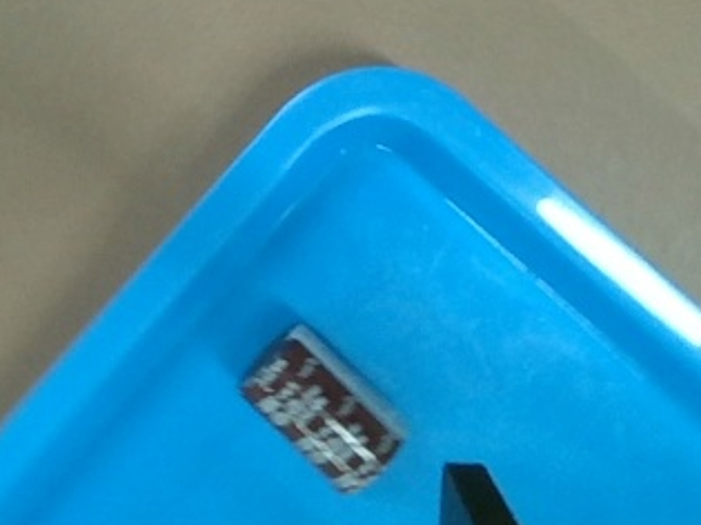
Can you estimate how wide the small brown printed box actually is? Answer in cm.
2.9
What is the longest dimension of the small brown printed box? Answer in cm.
4.8
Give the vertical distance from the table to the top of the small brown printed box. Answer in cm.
2.4
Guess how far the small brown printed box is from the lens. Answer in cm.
26.4
